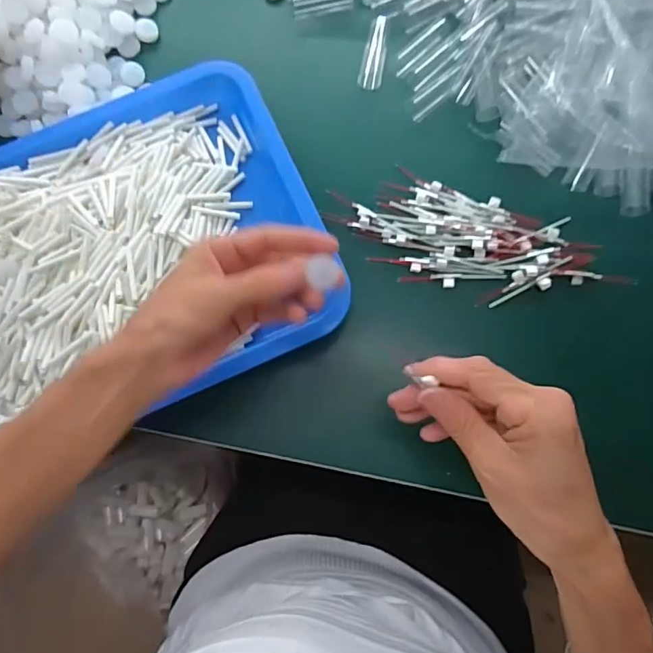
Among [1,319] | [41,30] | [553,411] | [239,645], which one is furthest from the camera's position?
[41,30]

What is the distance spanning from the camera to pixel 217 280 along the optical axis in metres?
0.277

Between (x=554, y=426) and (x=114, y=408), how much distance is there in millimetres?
244

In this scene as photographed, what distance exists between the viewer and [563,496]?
0.804 feet

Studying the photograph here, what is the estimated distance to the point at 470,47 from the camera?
1.351 feet

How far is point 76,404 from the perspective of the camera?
28.4 cm

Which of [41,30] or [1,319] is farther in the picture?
[41,30]

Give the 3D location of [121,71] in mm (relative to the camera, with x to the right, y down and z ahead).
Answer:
(-189, -235, 437)

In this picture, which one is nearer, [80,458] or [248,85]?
[80,458]

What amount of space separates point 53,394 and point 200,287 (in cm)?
10.8

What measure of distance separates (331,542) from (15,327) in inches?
13.48

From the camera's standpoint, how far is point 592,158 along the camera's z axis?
1.295ft

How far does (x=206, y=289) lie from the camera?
0.276m

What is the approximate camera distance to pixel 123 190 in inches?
15.49

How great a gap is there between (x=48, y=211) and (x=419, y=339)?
319 millimetres

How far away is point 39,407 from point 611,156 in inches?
17.99

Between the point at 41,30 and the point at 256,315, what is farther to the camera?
the point at 41,30

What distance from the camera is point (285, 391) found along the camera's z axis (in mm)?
415

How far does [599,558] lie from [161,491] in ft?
2.598

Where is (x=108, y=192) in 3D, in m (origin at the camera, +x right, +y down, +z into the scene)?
(-0.180, -0.111, 0.393)

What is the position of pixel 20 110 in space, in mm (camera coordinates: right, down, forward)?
(-278, -196, 428)

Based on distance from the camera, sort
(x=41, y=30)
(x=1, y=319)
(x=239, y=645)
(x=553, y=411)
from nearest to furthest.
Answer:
1. (x=553, y=411)
2. (x=239, y=645)
3. (x=1, y=319)
4. (x=41, y=30)

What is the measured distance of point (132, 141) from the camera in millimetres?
414
